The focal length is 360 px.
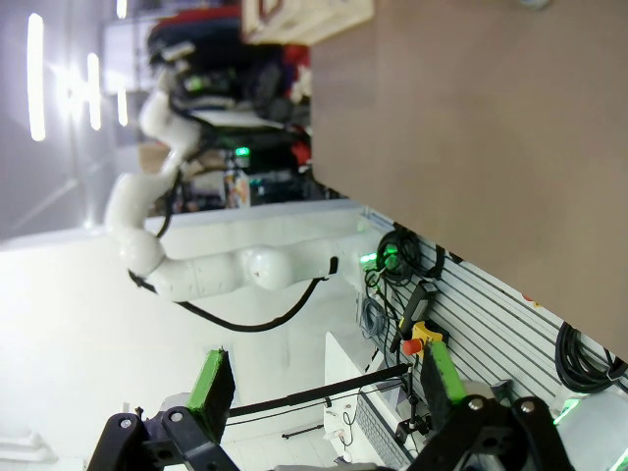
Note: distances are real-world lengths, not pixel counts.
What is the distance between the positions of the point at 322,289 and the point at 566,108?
4.819ft

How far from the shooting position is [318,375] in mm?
1872

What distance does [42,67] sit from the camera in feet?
4.680

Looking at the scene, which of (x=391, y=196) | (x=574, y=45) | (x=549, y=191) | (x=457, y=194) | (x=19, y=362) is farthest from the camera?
(x=19, y=362)

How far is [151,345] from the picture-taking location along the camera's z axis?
1569 millimetres

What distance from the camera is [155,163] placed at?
4.985 ft

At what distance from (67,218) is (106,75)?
2.690 ft

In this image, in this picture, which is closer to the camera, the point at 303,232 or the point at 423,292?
the point at 423,292

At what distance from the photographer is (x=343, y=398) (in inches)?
40.31

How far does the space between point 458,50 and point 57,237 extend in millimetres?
1753

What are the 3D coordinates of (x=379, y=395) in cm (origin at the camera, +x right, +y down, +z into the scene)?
(15.5, 39.3, 85.5)

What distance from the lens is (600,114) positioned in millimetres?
269

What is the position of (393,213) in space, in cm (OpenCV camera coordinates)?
(14.4, -5.8, 67.8)

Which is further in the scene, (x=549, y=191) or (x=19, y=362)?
(x=19, y=362)

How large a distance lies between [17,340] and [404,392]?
1.894 metres

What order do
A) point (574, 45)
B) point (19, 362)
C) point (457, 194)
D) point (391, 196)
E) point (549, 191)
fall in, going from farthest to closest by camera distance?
point (19, 362), point (391, 196), point (457, 194), point (549, 191), point (574, 45)

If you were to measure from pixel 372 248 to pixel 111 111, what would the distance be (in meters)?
1.580

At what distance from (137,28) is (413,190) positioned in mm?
1740

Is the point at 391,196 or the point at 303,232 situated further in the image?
the point at 303,232

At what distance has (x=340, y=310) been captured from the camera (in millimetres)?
1767

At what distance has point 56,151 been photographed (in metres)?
1.543

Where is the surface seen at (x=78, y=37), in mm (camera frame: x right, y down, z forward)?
(-1344, -1146, 1430)

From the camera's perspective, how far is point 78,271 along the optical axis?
4.513 feet
